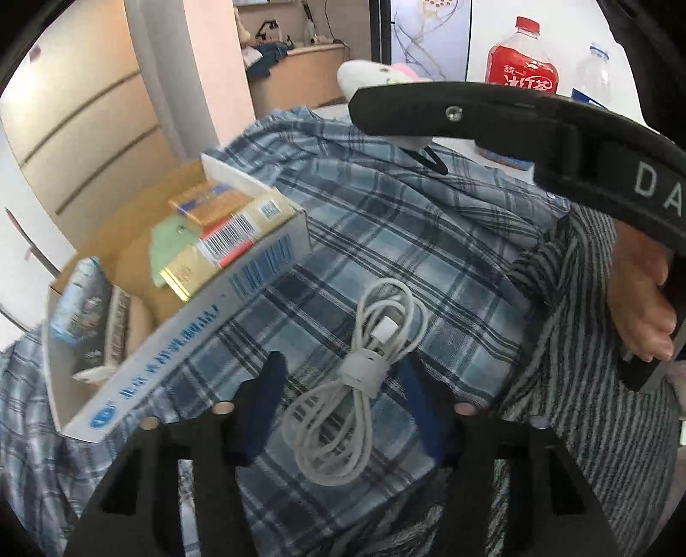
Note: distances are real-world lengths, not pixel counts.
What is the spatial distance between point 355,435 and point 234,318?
110 millimetres

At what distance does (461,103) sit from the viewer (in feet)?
0.164

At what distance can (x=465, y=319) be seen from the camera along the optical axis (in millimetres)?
155

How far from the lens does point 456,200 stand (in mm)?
199

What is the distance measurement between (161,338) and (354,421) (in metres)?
0.115

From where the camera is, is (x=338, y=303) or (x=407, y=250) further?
(x=407, y=250)

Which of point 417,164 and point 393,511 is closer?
point 393,511

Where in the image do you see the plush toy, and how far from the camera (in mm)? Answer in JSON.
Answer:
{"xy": [377, 75], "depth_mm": 72}

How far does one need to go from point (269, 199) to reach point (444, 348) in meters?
0.140

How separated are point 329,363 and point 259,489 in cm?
8.5

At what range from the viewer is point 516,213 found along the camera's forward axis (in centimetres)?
18.9

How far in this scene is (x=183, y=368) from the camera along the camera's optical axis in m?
0.147

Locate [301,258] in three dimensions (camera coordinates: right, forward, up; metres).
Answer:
(-0.030, 0.191, 0.023)

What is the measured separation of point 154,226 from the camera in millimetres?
227

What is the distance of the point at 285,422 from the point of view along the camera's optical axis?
0.421 feet

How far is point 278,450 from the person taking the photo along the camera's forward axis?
0.118 meters

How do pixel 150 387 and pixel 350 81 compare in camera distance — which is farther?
pixel 150 387

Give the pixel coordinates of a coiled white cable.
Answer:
[365,369]

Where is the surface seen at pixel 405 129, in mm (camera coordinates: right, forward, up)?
(20, 70, 50)
